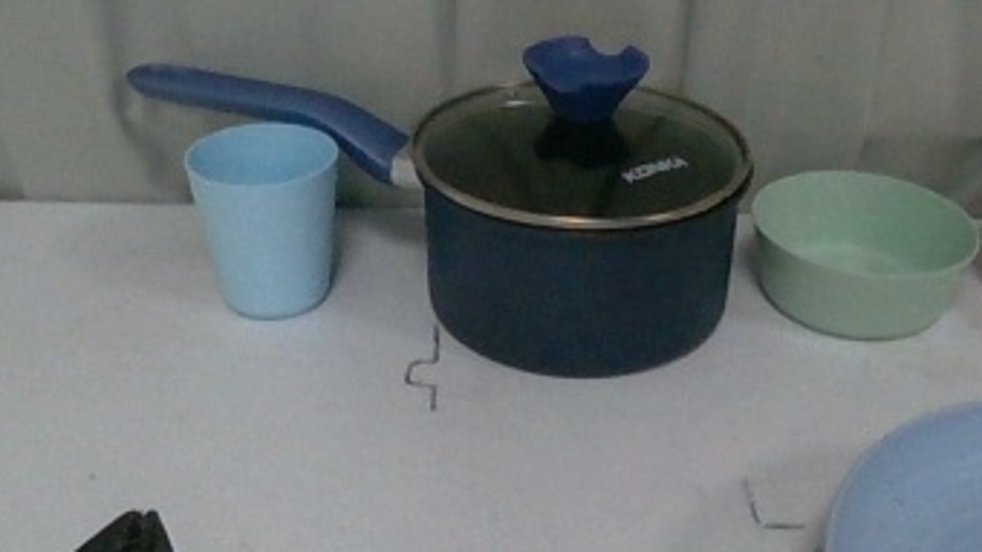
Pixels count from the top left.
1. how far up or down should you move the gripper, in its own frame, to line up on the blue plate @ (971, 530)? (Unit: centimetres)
24.3 down
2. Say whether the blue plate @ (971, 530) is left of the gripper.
No
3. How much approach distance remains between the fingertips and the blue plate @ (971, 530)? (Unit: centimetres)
26.5
